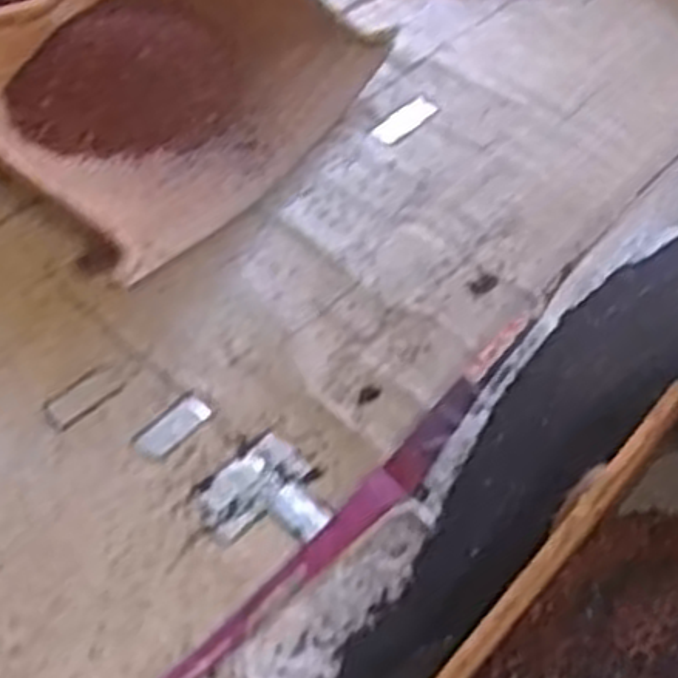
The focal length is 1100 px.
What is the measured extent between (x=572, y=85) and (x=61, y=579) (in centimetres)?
112.9

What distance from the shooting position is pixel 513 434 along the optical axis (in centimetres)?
149.3

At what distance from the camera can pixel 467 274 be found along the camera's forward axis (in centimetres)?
166.1

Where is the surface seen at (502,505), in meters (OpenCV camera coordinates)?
(0.212, 0.214, 1.434)

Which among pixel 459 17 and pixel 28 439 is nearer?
pixel 28 439

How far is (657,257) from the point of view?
1645mm

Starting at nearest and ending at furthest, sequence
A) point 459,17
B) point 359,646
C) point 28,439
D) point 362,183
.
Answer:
point 359,646, point 28,439, point 362,183, point 459,17

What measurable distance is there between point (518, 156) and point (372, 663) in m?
0.855

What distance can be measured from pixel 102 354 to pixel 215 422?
20.7 cm

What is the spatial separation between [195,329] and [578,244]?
0.587m

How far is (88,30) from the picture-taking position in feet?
6.029

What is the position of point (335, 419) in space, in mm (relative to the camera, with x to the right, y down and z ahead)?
(-3, 108, 1524)

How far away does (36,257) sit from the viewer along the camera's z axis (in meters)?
1.743

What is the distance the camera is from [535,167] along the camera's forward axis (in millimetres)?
1770

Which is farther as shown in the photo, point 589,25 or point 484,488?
point 589,25

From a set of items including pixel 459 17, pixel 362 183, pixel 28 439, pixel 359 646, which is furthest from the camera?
pixel 459 17

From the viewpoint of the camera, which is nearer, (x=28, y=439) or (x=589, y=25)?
(x=28, y=439)

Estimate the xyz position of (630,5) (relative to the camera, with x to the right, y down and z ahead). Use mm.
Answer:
(537, -615, 1956)

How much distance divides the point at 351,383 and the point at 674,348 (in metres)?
0.456

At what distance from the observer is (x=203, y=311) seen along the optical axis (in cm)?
165.1

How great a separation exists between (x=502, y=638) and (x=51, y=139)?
3.613 ft

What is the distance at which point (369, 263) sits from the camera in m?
1.691

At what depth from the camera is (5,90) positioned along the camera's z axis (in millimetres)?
1844
